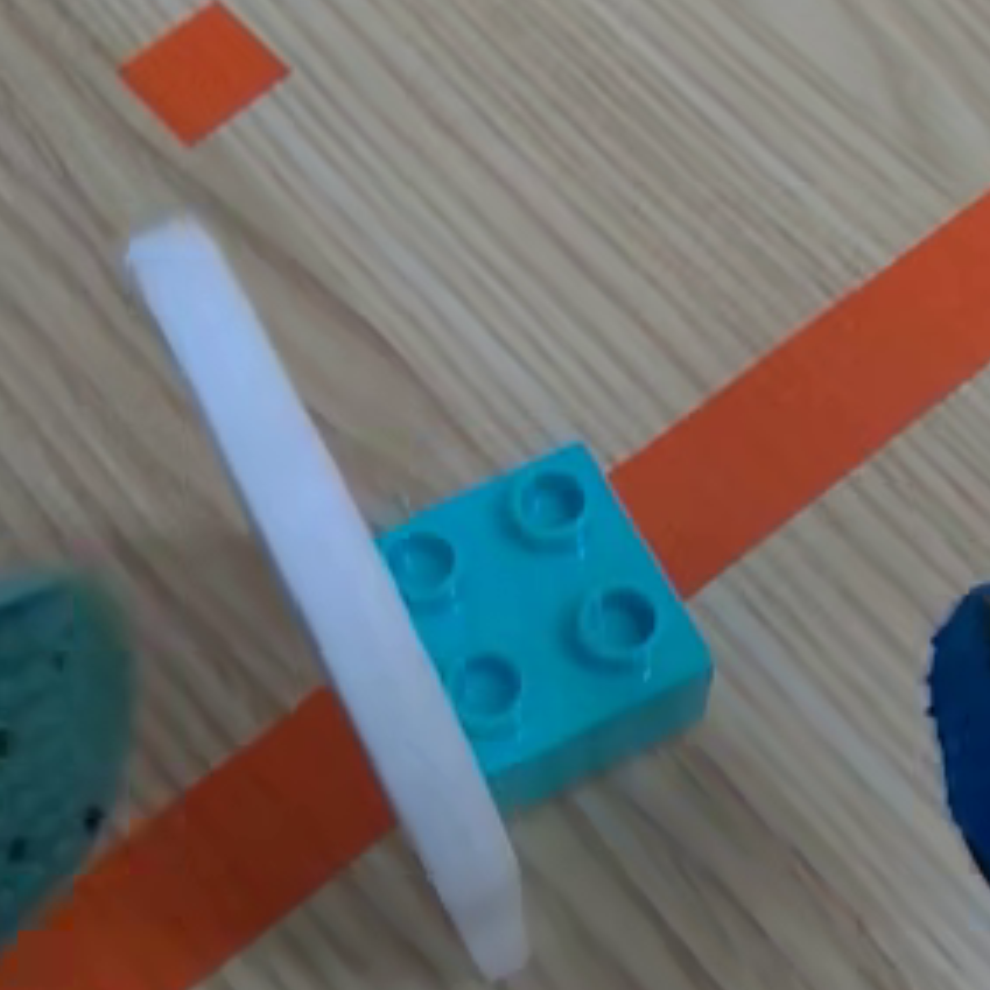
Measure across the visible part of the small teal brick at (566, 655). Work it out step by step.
True span ≈ 3.4 cm
Opposite edges: (481, 484), (617, 756)
Span in pixels = √((617 − 481)² + (756 − 484)²) = 304 px
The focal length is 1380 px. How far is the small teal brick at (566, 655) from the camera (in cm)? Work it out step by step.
Distance from the camera = focal length × true span ÷ span in pixels = 1380 × 3.4 ÷ 304 = 15.4 cm
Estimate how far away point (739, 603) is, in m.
0.173
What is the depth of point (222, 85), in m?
0.205
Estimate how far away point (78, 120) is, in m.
0.203
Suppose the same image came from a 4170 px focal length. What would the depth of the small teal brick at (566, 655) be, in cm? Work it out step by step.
Distance from the camera = focal length × true span ÷ span in pixels = 4170 × 3.4 ÷ 304 = 46.6 cm
